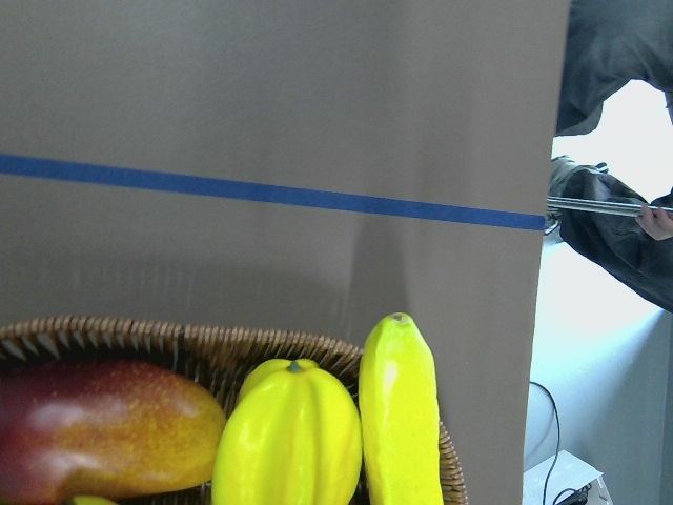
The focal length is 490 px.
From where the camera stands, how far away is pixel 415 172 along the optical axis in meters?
0.305

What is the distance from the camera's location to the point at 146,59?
266mm

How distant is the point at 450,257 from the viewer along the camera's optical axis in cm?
31.2

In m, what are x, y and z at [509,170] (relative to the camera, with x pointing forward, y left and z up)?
(0.320, -0.114, 0.053)

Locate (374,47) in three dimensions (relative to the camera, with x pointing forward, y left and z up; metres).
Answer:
(0.296, -0.023, 0.124)

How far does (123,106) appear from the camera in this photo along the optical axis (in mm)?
264

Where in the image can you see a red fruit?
(94,430)

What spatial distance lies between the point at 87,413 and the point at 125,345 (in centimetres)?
3.6

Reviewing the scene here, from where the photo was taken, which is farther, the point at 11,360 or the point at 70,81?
the point at 70,81

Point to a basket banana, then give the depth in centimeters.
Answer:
[400,410], 21.6 centimeters

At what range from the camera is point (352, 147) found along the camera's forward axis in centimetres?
29.5

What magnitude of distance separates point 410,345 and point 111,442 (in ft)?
0.441

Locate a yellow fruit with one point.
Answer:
(288, 437)

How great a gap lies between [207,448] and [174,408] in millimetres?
25

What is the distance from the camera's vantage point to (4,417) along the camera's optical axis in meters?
0.198

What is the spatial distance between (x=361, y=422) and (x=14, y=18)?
10.67 inches

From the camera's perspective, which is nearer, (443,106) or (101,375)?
(101,375)

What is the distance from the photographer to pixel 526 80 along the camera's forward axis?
321 mm

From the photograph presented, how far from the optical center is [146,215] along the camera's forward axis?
10.58 inches

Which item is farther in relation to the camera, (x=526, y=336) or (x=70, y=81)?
(x=526, y=336)
